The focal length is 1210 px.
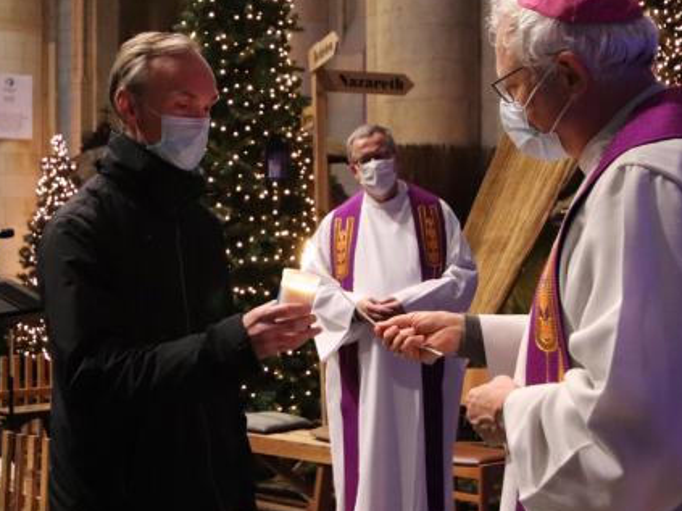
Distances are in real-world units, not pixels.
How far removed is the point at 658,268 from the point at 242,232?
7623 mm

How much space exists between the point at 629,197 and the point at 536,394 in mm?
360

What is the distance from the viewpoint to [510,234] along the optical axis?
9174mm

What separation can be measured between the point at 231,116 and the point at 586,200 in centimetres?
746

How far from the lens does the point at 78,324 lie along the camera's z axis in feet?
8.16

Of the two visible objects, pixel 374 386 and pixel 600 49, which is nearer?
pixel 600 49

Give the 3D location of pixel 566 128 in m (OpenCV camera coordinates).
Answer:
(0.41, -0.23, 2.25)

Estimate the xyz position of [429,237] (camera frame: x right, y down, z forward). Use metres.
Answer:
(0.43, -0.09, 5.91)

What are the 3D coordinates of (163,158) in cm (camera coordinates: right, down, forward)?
(-40, -22, 271)

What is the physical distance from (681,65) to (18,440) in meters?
8.58

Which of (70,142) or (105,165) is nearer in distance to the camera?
(105,165)

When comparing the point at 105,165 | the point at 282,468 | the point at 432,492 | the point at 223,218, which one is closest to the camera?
the point at 105,165

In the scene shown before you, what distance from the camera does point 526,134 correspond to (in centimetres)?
253

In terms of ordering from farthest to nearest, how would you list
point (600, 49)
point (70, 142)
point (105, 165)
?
point (70, 142), point (105, 165), point (600, 49)

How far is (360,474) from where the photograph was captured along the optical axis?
5666 mm

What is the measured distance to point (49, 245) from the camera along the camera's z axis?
2.55m

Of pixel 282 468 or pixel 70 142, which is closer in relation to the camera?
pixel 282 468

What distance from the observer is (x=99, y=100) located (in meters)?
21.7

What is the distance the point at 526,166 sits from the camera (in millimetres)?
9226

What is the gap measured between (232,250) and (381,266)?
3.59 meters

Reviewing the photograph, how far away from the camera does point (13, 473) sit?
5.18 meters

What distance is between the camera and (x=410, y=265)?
5.89 meters

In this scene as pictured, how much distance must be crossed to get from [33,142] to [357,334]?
9689 mm
